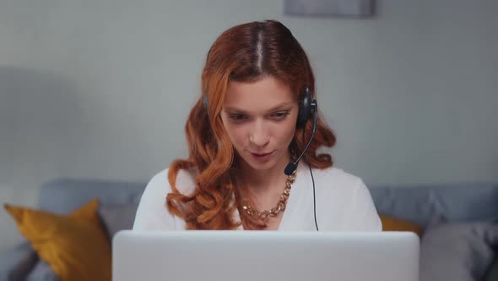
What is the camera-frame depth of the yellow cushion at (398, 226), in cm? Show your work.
Edge pixels: (381, 222), (422, 229)
Physical size across the line of sight ≈ 15.1 cm
Apparent size = √((422 - 381)² + (229 - 222)²) = 42 px
Focal length ≈ 690 px
Distance from the camera = focal length · physical size / apparent size = 690 · 15.1 / 42 = 248.1 cm
